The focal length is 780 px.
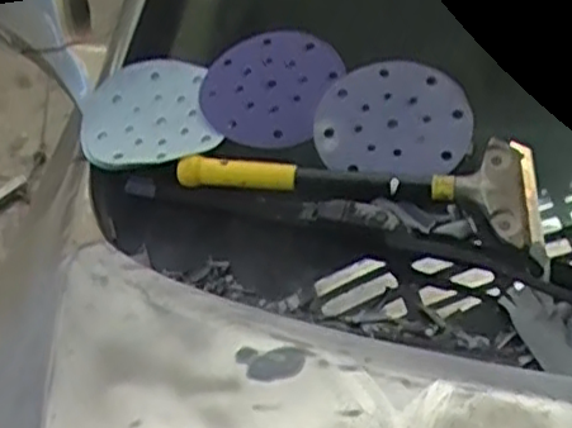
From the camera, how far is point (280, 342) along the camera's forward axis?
0.55m

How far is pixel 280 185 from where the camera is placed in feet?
2.29

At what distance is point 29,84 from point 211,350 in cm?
205.0

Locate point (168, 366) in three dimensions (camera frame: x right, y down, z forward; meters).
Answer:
(-0.081, 0.105, 0.539)

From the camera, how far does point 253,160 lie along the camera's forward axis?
2.311ft

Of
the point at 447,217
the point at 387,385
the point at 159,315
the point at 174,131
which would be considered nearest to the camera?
the point at 387,385

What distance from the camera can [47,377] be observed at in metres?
0.56

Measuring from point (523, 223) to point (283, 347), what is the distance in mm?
246

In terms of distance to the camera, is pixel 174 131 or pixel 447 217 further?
pixel 174 131

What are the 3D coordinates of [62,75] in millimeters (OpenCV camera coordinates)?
(-278, -173, 974)

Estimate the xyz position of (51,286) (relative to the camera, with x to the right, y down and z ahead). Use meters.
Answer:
(-0.207, 0.064, 0.690)

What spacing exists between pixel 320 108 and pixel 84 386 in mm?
337

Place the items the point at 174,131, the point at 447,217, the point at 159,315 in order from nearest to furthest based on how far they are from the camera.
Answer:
the point at 159,315
the point at 447,217
the point at 174,131

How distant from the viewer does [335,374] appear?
20.32 inches

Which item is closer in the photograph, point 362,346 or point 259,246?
point 362,346

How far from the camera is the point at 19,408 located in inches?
22.41

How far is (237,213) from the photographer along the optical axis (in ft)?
2.32

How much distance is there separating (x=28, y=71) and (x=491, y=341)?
2.07 meters

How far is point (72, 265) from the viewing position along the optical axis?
683 mm

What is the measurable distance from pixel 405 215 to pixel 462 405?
211 mm

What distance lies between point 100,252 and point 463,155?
1.090 feet

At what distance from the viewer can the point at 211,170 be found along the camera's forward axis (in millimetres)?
706

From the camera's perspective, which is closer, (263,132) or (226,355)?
(226,355)
